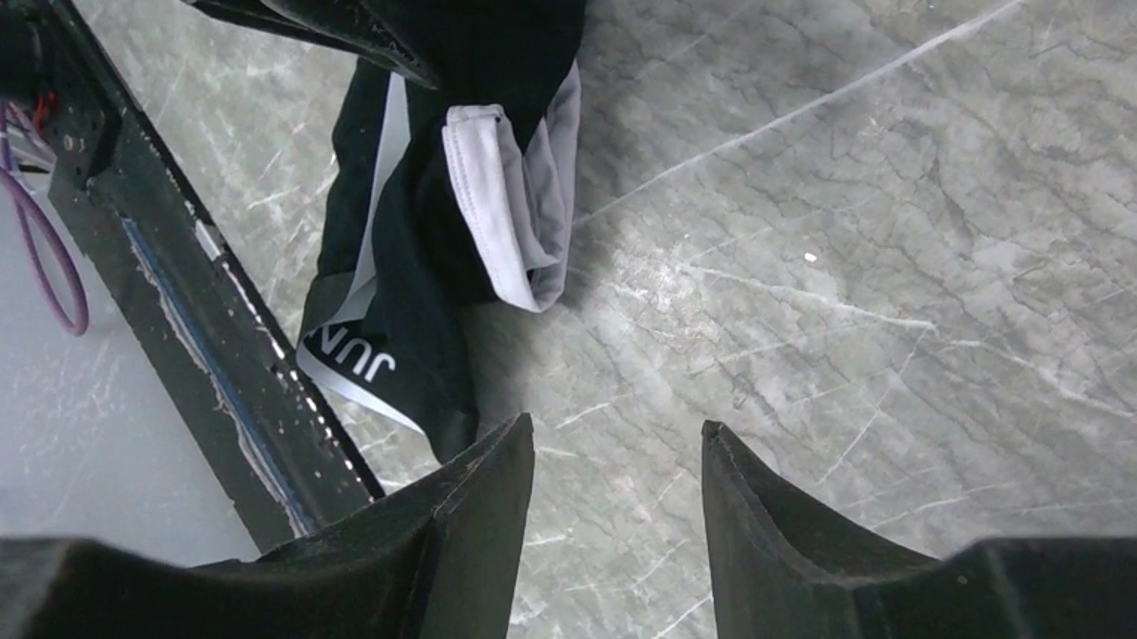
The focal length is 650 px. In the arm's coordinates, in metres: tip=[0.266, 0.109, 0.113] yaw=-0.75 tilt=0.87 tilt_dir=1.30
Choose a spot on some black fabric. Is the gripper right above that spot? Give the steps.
Black fabric: pixel (496, 45)
Going straight down, the gripper lands at: (760, 373)
Error right in the picture ≈ -0.090 m
Error up in the picture ≈ 0.120 m
Picture right, in the arm's axes = (cos(yaw), sin(yaw)) = (cos(-0.75), sin(-0.75)) = (0.732, -0.682)
Picture up, in the arm's axes = (-sin(yaw), cos(yaw)) = (0.682, 0.732)
Move = error right × picture right + error up × picture up = -0.090 × (0.732, -0.682) + 0.120 × (0.682, 0.732) = (0.016, 0.149) m
New position = tip + move = (0.266, 0.109) + (0.016, 0.149) = (0.282, 0.258) m
Length of the move = √(0.016² + 0.149²) = 0.150 m
Lined up (within 0.02 m)? 0.150 ≥ 0.02, so no
